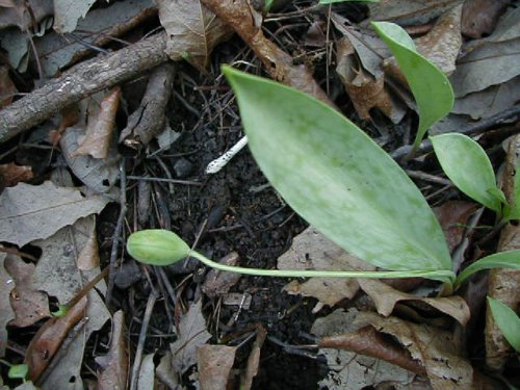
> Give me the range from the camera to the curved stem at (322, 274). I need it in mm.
roughly 280 mm
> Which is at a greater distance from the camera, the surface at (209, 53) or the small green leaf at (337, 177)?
the surface at (209, 53)
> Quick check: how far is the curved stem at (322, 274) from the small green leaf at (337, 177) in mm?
roughly 33 mm
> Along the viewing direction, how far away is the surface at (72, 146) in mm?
roughly 379 mm
